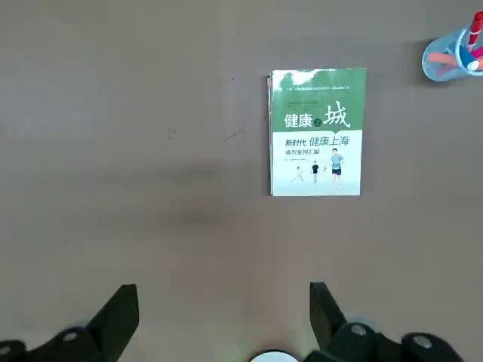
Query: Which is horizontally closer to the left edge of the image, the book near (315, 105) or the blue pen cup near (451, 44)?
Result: The book
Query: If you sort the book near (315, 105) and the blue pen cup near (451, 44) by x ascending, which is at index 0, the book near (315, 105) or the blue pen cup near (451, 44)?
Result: The book
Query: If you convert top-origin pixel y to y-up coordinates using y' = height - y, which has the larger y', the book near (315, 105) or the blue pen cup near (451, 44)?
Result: The blue pen cup
